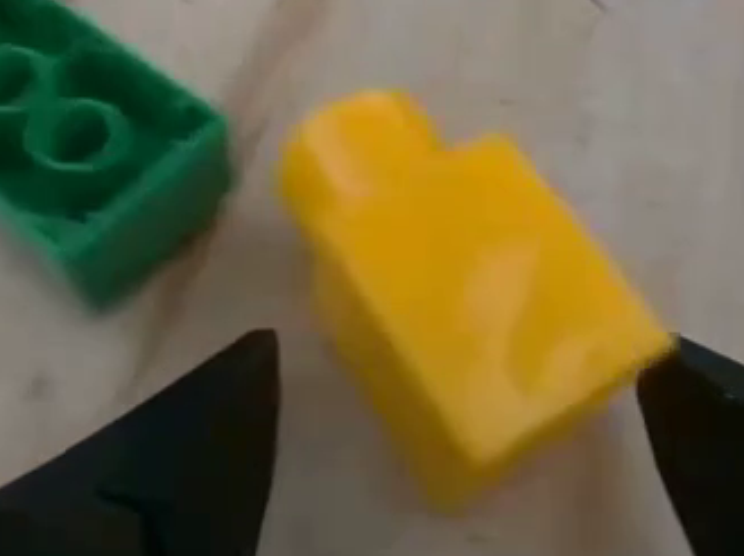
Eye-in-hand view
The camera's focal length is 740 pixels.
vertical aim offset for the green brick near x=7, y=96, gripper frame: 3.7 cm up.
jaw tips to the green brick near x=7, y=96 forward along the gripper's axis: 1.8 cm.
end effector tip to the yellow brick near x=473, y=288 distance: 2.5 cm.
